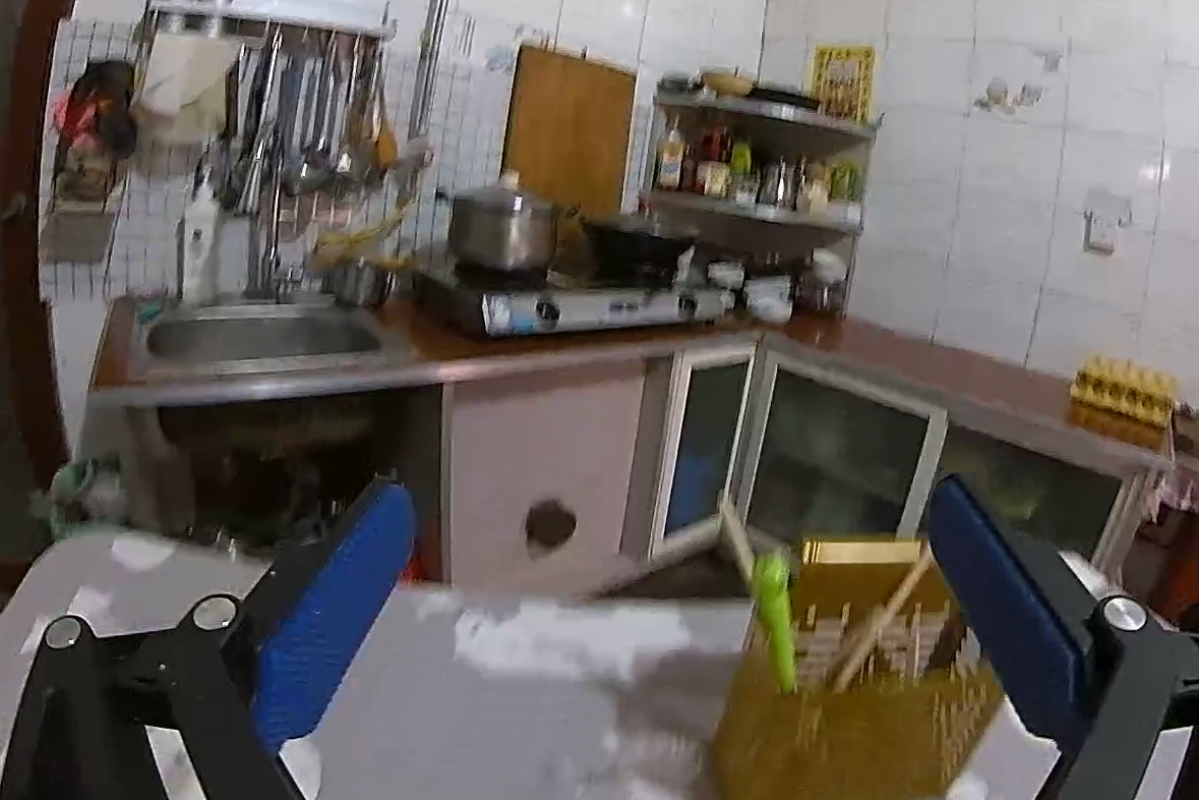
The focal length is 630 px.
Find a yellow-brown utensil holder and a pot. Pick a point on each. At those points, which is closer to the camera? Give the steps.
Yellow-brown utensil holder: at (890, 740), depth ≈ 27.2 cm
Pot: at (500, 225), depth ≈ 128.4 cm
Comparison: 27.2 < 128.4
Closer: yellow-brown utensil holder
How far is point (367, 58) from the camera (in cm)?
127.0
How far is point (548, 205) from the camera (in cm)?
134.0
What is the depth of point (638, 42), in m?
1.91
